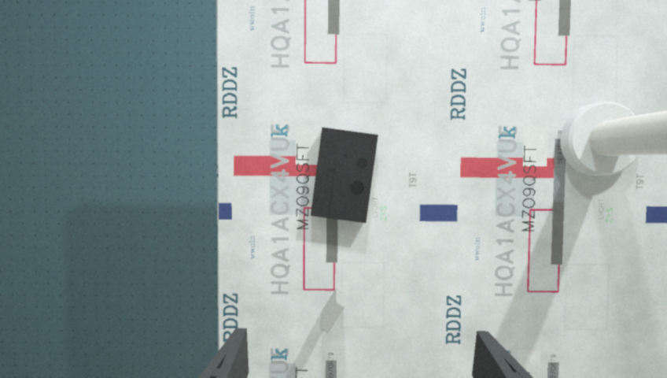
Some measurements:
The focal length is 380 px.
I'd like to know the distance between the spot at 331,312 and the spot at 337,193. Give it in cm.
13.9 centimeters.
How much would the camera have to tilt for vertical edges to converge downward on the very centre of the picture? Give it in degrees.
2°.
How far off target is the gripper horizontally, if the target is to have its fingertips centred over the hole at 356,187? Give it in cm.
4.7 centimeters.
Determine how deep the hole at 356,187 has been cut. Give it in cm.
1.3 centimeters.
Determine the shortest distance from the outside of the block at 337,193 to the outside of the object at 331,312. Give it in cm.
9.0 centimeters.
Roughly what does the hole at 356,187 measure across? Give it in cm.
1.7 centimeters.
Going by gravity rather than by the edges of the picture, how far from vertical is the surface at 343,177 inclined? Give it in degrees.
90°.
